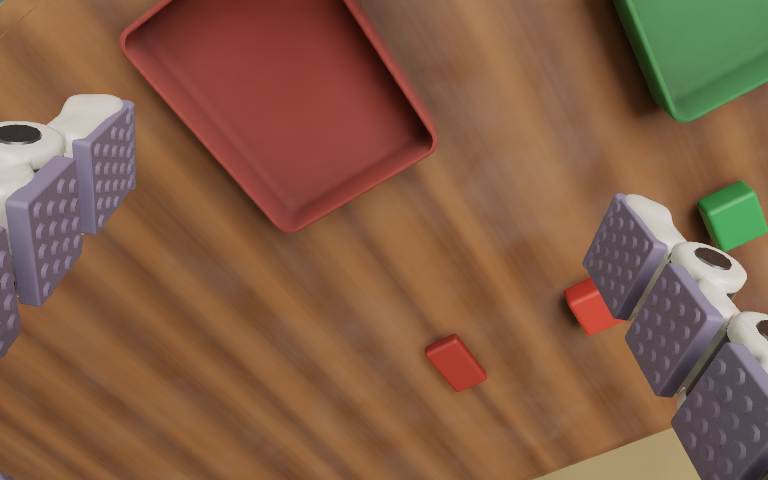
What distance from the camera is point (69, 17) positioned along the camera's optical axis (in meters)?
0.32

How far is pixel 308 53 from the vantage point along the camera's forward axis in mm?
326

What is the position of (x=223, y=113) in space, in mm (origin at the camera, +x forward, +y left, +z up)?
(345, 92, 73)

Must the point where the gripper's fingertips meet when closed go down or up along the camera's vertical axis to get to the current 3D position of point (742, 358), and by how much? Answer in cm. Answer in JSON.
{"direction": "down", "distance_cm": 3.3}

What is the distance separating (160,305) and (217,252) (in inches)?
2.59

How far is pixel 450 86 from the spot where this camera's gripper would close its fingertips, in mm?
209

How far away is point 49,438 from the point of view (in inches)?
19.87

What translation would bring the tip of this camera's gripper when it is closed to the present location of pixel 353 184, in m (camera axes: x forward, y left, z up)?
(0.206, 0.017, 0.020)

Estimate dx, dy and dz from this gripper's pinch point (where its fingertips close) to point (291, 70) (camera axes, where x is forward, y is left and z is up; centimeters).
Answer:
(18.2, 5.0, 8.1)

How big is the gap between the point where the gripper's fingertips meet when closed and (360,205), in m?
0.23

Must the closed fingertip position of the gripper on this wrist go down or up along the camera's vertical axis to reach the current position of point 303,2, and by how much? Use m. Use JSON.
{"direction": "up", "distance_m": 0.111}

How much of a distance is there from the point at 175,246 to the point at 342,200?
0.13 m

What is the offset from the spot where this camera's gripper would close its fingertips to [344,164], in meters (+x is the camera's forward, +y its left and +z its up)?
(0.214, 0.022, 0.033)

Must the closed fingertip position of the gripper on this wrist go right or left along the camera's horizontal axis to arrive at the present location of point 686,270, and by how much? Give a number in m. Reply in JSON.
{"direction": "right", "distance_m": 0.064}

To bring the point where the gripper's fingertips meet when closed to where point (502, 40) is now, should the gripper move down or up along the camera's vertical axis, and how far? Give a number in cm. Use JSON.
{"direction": "up", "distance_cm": 9.6}

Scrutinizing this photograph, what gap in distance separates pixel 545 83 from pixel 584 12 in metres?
0.04

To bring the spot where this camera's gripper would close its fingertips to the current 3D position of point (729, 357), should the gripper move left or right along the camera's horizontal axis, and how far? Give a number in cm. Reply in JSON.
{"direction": "right", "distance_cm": 6.1}

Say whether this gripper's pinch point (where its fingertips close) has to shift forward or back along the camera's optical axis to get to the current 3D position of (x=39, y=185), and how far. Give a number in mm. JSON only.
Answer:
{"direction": "back", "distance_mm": 48}

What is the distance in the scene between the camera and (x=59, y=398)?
0.48m

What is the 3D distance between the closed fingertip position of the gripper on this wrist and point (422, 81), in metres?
0.21
